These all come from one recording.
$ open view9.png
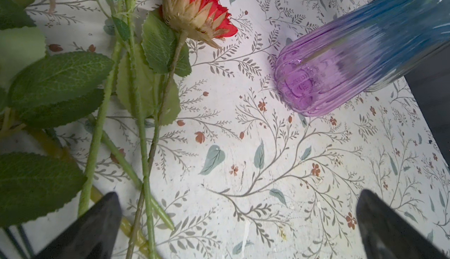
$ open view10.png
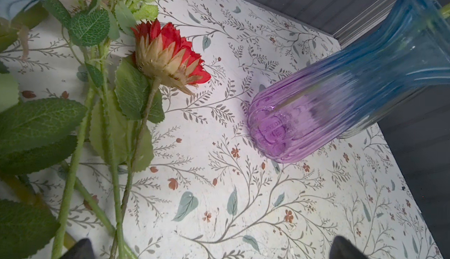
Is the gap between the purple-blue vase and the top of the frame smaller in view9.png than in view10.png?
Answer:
yes
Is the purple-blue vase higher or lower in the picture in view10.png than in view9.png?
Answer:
lower
